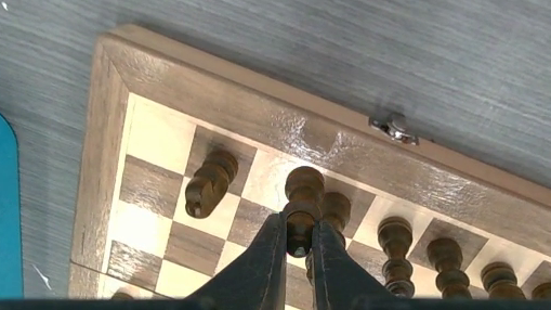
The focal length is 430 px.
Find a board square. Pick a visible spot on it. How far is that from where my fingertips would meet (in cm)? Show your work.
Where the fingertips would meet: at (300, 224), depth ≈ 14.9 cm
Board square: at (151, 186), depth ≈ 21.9 cm
Ahead = object depth - fingertip depth = 21.9 - 14.9 = 7.0 cm
Right of the fingertips ≈ -7.8 cm
Down from the fingertips ≈ -1.1 cm
Total distance = √(ahead² + right² + down²) = √(7.0² + (-7.8)² + (-1.1)²) = 10.5 cm
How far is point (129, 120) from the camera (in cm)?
20.2
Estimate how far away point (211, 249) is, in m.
0.23
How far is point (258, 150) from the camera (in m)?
0.20
